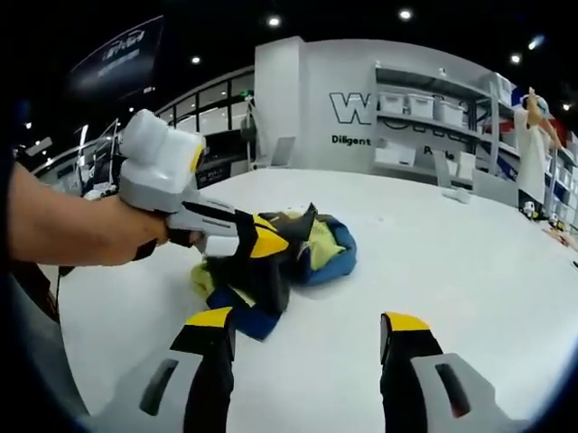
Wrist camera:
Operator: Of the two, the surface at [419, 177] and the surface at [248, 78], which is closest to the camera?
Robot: surface at [419, 177]
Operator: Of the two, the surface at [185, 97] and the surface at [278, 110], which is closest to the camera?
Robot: surface at [278, 110]
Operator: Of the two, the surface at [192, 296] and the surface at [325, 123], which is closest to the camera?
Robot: surface at [192, 296]
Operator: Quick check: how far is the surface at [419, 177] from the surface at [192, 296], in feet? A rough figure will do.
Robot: 9
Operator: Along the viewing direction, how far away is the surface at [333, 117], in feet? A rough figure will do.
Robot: 7
